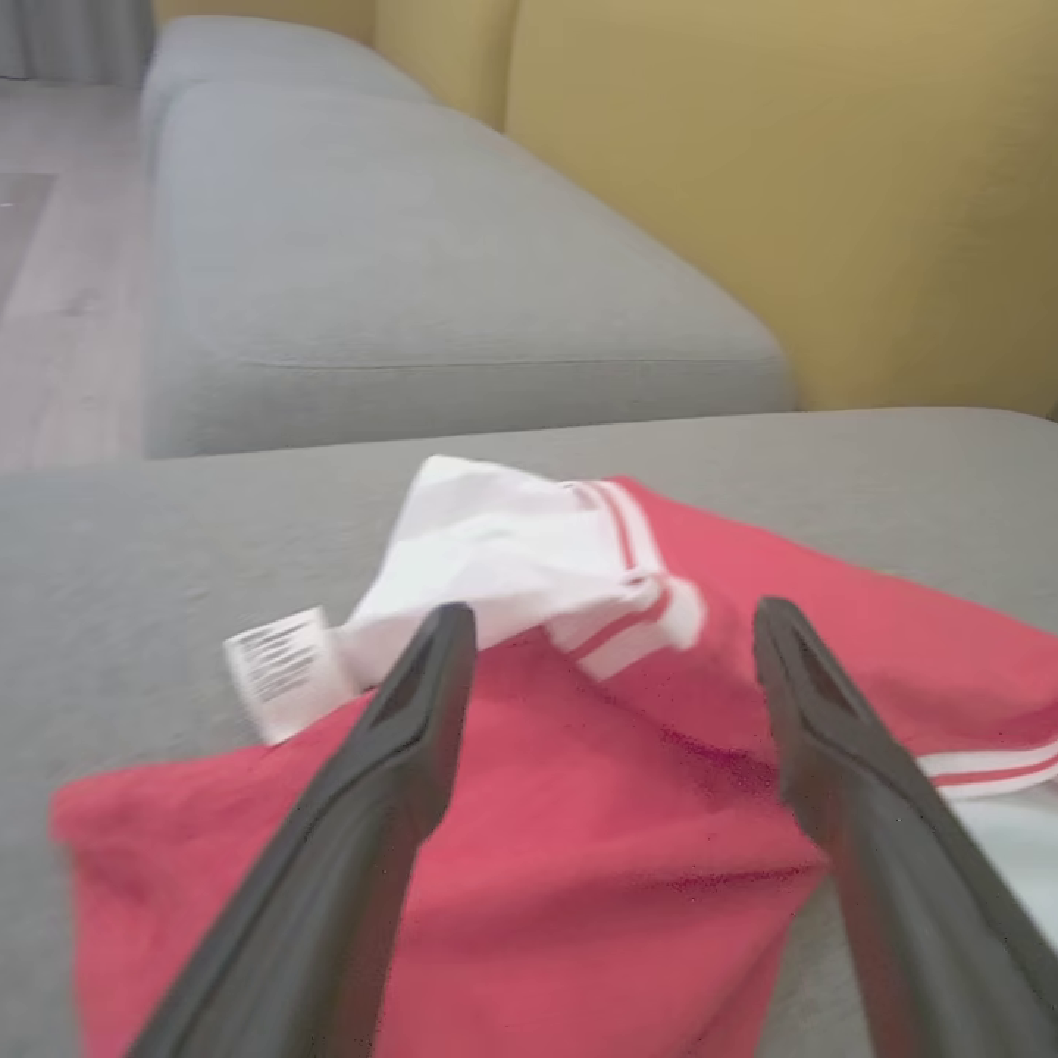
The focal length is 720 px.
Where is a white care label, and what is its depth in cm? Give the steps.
Pixel: (293, 681)
Endpoints: (268, 625), (312, 722)
Span in the image = sqrt((312 - 268)^2 + (722 - 625)^2) = 107 px
Actual span ≈ 2.9 cm
Distance = focal length * actual span / span in the image = 720 * 2.9 / 107 = 19.5 cm
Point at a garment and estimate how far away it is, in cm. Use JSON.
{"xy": [619, 869], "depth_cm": 15.7}
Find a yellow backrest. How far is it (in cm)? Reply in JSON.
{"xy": [907, 159], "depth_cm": 62.7}
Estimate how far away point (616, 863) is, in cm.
15.7
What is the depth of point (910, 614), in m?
0.239
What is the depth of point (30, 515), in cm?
27.5
